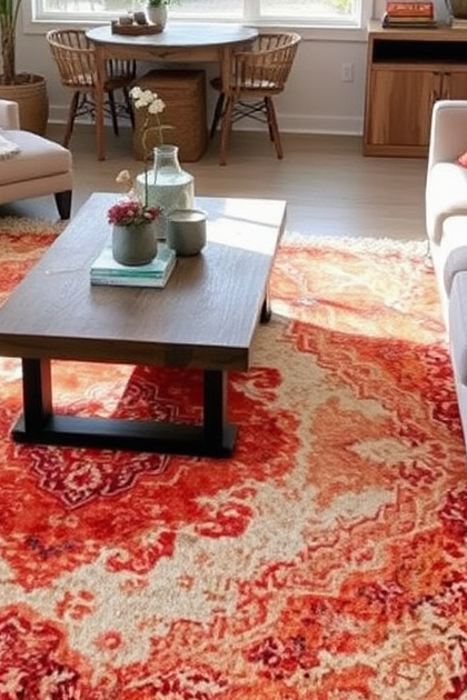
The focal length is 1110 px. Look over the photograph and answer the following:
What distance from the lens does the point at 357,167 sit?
6.17m

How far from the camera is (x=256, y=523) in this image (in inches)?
113

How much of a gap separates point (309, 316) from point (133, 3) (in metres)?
3.46

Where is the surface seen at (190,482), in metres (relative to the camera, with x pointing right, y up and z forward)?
(-0.12, -0.35, 3.05)

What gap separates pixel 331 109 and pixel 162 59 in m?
1.40

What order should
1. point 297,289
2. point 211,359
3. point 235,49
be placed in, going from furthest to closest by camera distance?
point 235,49, point 297,289, point 211,359

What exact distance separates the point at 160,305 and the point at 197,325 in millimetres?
178

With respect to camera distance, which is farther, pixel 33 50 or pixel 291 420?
pixel 33 50

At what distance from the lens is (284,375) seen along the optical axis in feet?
12.0

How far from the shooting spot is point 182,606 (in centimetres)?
257

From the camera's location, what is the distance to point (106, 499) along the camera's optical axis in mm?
2960

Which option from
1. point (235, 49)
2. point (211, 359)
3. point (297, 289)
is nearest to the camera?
point (211, 359)

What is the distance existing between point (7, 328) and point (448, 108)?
2332mm

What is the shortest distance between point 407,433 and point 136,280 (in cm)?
90

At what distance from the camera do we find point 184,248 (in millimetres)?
3501

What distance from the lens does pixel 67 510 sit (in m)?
2.91

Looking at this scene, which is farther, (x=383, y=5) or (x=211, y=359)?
(x=383, y=5)

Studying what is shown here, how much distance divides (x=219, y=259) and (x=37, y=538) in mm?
1120

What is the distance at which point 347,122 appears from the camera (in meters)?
6.84

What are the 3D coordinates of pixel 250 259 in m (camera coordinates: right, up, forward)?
(0.05, 0.29, 3.51)

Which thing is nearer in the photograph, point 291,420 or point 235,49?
point 291,420

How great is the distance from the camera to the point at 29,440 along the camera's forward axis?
10.5 ft

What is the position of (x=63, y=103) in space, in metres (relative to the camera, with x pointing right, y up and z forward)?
(-1.10, 1.59, 7.03)
